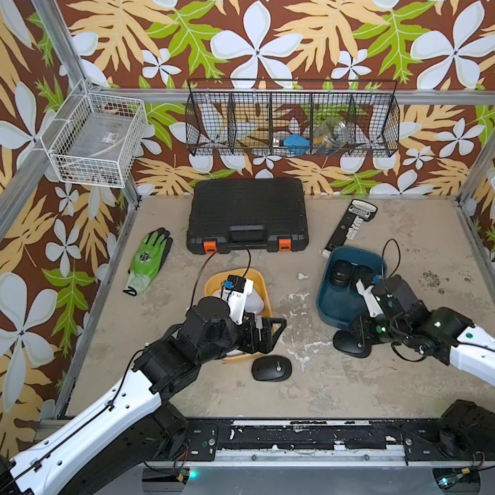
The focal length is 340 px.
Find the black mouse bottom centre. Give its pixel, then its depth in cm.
(265, 368), 83.8 cm
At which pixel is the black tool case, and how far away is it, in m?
(235, 213), 1.107 m
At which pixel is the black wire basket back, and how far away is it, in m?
(239, 117), 0.992 m
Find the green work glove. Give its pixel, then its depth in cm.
(149, 257), 104.1 cm
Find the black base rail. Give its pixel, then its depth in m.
(202, 441), 0.756 m
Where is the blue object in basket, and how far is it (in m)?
(299, 145), 0.949 m
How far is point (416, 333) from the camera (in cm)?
58.6
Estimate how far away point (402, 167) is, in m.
1.173
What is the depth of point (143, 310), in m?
0.960
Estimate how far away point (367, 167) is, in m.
1.169
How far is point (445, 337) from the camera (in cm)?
54.8
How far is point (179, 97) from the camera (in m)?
0.924
